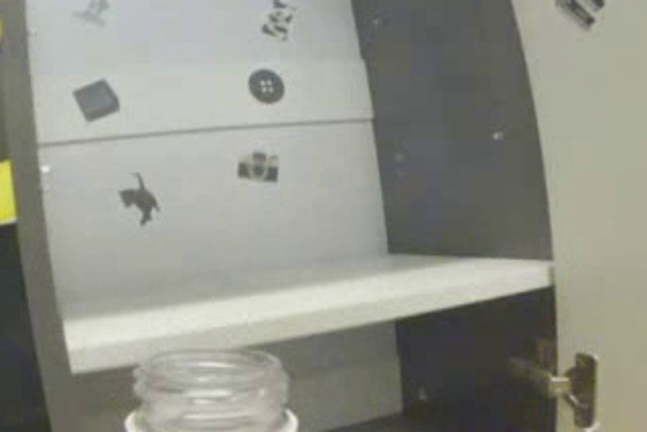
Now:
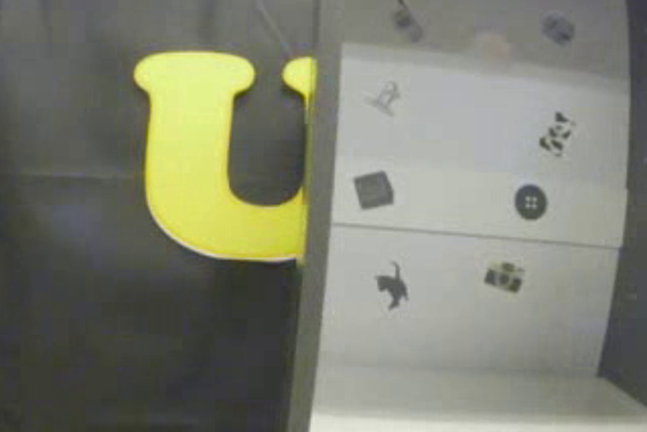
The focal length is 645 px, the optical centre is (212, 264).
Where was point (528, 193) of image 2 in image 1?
[261, 78]
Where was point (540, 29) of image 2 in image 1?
out of view
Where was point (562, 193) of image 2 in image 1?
[297, 73]
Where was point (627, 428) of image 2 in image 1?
[438, 269]
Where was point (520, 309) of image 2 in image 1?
[283, 198]
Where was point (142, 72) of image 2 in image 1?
out of view
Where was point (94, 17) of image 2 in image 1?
out of view
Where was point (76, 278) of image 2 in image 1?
out of view
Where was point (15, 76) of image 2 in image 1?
out of view
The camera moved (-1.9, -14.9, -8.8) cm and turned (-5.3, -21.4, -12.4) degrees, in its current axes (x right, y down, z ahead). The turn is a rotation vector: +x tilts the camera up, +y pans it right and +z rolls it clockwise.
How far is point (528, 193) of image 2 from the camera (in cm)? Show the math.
In image 1: (261, 78)
Lens distortion: too large to triangulate
Depth by eye ~ 66.7 cm
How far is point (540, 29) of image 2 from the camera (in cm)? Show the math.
In image 1: out of view, so can't triangulate
Depth by eye ~ 64.1 cm
